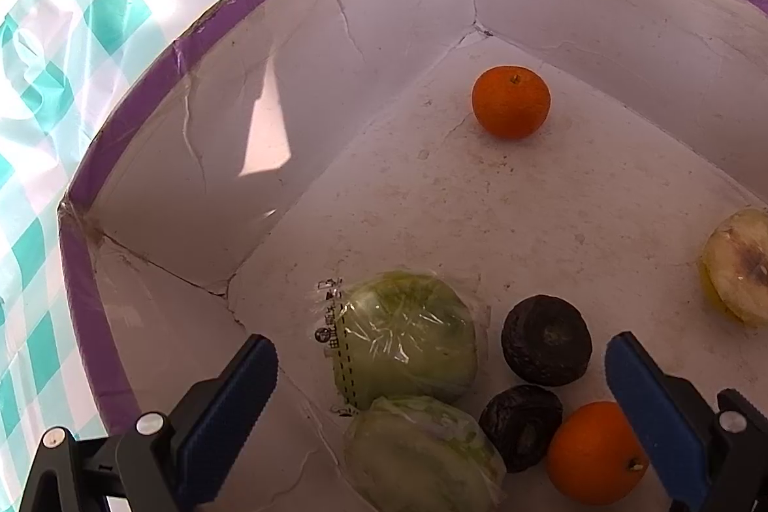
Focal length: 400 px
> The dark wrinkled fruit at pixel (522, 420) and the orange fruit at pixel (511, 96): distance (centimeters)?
14.9 cm.
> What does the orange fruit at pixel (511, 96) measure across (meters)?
0.040 m.
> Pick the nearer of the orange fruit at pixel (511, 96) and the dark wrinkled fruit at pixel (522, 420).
The dark wrinkled fruit.
